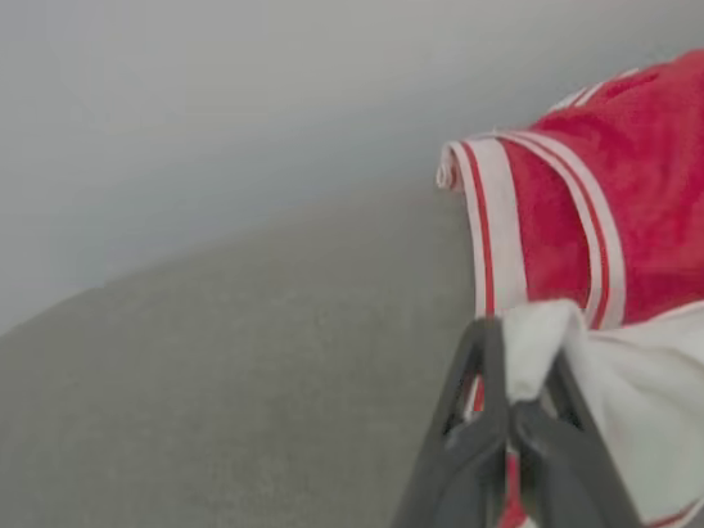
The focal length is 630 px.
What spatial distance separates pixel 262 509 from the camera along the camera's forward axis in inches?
10.38

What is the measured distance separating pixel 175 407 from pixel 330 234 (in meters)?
0.101

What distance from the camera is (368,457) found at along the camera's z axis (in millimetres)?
256

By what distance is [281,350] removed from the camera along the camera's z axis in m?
0.293

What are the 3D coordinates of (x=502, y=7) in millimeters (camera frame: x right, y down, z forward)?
(100, -177, 415)

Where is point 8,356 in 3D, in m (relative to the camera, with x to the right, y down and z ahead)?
(-0.165, 0.045, 0.357)

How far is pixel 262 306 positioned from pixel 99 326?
8.4 cm

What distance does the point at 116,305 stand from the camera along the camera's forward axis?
1.126ft

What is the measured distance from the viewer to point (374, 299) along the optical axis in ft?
0.945

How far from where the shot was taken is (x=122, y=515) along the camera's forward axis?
0.287 metres

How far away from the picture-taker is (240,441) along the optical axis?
0.281 m

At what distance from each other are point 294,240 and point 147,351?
82 millimetres

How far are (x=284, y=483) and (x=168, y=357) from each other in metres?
0.086

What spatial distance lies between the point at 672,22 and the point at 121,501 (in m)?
0.445

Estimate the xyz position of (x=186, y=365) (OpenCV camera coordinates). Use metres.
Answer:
(-0.071, 0.045, 0.308)

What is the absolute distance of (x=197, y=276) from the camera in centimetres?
33.2

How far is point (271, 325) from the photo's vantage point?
0.988 ft
